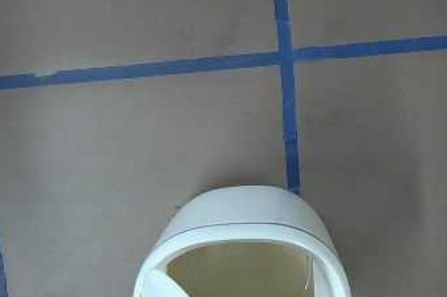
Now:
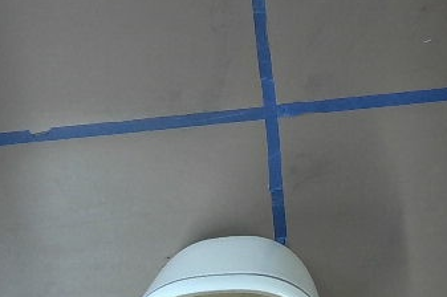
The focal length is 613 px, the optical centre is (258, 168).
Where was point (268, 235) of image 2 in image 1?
[281, 184]
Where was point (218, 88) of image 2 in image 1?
[231, 31]
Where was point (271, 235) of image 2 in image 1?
[284, 184]
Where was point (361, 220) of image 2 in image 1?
[377, 171]
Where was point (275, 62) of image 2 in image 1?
[291, 4]
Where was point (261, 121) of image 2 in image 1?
[276, 66]
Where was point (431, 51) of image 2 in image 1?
out of view
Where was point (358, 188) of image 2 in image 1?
[375, 138]
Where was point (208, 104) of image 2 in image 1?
[221, 47]
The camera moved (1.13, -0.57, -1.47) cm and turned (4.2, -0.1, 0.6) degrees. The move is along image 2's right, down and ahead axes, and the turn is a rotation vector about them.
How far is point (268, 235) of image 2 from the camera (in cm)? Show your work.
Same point in image 1: (281, 184)
Lens distortion: small
Without the rotation = (281, 184) rotated by (-4.2, 0.1, -0.6) degrees = (283, 229)
Parallax in x = 283 − 268 = 15 px
Pixels from centre = 283 − 258 = 25 px
Depth = (focal length × move right − pixels from centre × move ahead) ÷ parallax = (613 × 1.13 − 25 × (-1.47)) ÷ 15 = (692.69 − (-36.75)) ÷ 15 = 729.44 ÷ 15 = 48.6 cm
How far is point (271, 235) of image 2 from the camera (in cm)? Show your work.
Same point in image 1: (284, 184)
Lens distortion: small
Without the rotation = (284, 184) rotated by (-4.2, 0.1, -0.6) degrees = (286, 229)
Parallax in x = 286 − 271 = 15 px
Pixels from centre = 286 − 258 = 28 px
Depth = (focal length × move right − pixels from centre × move ahead) ÷ parallax = (613 × 1.13 − 28 × (-1.47)) ÷ 15 = (692.69 − (-41.16)) ÷ 15 = 733.85 ÷ 15 = 48.9 cm
